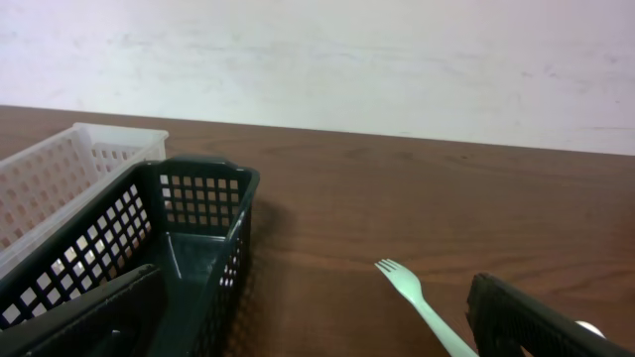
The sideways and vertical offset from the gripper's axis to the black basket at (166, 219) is 0.16 m left and 0.11 m down.
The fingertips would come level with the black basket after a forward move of 0.22 m.
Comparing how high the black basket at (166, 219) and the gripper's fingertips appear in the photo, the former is higher.
